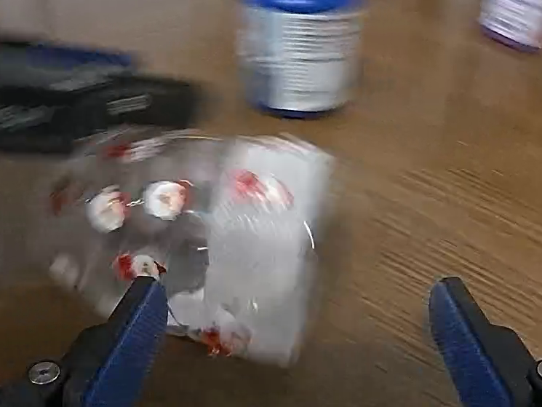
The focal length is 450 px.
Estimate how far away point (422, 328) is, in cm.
15.6
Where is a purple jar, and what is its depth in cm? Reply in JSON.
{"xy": [517, 11], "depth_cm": 35.5}
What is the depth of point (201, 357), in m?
0.143
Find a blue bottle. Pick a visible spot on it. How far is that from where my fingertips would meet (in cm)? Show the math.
Where the fingertips would meet: at (301, 285), depth: about 12.9 cm
Blue bottle: at (303, 17), depth: about 21.8 cm
Ahead = object depth - fingertip depth = 21.8 - 12.9 = 8.9 cm
Right of the fingertips: about 0.2 cm
Down from the fingertips: about -10.9 cm
Distance = sqrt(ahead^2 + right^2 + down^2) = sqrt(8.9^2 + 0.2^2 + (-10.9)^2) = 14.1 cm
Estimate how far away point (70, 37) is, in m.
0.348
